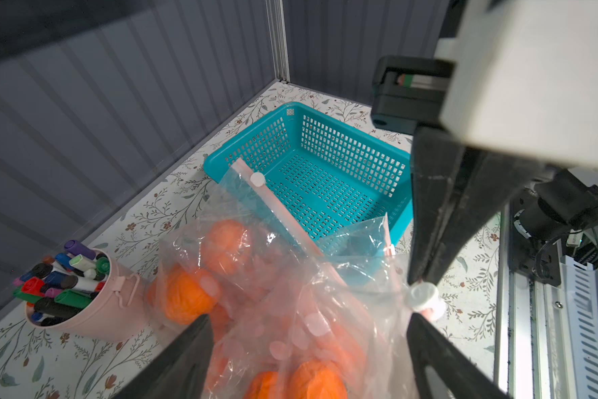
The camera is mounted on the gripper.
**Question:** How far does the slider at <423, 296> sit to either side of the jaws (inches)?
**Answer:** Something like 2.5in to the right.

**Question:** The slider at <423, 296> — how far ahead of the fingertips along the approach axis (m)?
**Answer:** About 0.025m.

